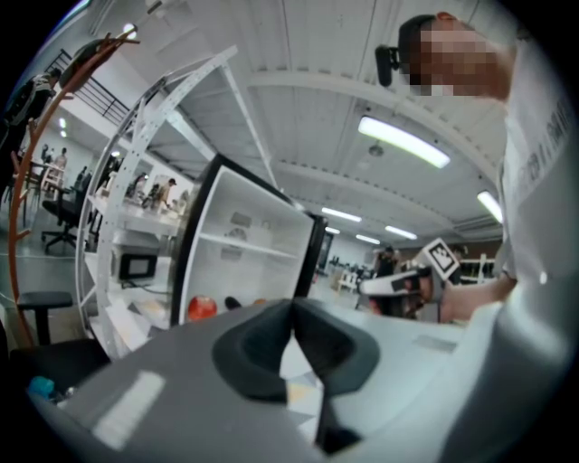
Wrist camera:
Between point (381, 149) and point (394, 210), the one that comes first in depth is point (381, 149).
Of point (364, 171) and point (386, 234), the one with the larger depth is point (386, 234).
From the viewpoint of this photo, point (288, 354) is 0.3 m away.
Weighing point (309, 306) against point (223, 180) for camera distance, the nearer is point (309, 306).
